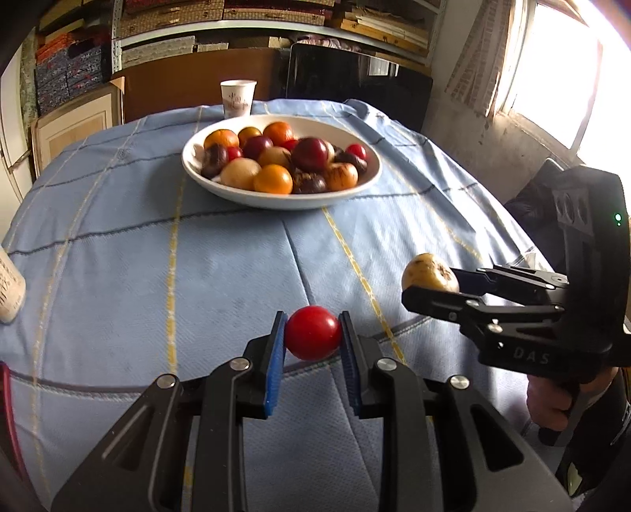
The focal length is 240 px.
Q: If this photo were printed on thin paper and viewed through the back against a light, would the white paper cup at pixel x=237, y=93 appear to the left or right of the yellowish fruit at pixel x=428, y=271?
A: right
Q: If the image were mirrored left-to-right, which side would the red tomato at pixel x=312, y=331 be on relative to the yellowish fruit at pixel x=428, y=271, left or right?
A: right
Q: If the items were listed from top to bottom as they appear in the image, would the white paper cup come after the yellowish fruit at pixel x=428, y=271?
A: no
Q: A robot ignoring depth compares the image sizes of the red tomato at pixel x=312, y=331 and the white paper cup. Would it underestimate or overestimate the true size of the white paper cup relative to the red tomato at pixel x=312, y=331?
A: underestimate
